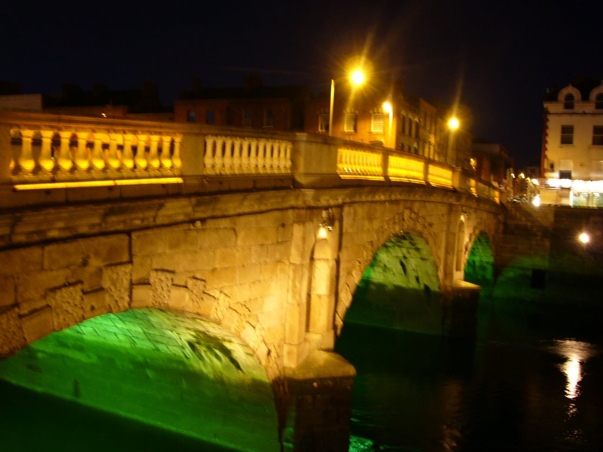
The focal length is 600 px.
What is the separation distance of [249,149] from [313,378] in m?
3.57

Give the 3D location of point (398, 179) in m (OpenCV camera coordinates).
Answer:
(2.20, -1.05, 13.61)

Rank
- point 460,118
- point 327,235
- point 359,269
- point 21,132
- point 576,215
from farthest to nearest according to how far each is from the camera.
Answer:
point 460,118
point 576,215
point 359,269
point 327,235
point 21,132

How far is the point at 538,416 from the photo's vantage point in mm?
13789

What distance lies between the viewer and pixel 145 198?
6.16 meters

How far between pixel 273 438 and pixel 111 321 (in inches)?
125

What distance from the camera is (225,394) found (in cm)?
995

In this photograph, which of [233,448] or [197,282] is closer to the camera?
[197,282]

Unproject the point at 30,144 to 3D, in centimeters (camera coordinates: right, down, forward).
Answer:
(-232, -70, 513)

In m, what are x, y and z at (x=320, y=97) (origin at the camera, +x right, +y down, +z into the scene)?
(1.21, -8.12, 38.00)

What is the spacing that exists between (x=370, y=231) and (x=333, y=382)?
11.8 ft

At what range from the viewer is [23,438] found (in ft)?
39.5

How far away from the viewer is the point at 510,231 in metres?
27.3

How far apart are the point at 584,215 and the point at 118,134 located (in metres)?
25.4

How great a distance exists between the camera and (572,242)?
26.7 m

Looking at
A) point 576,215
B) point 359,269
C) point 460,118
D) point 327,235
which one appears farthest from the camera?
point 460,118

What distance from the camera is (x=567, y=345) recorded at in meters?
20.2

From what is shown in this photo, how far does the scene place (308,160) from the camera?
29.7 ft

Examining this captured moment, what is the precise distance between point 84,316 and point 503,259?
24.3 meters

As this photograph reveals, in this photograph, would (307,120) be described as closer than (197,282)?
No

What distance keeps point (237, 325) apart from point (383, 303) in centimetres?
1143

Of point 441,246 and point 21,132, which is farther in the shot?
point 441,246

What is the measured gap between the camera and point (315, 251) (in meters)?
9.57
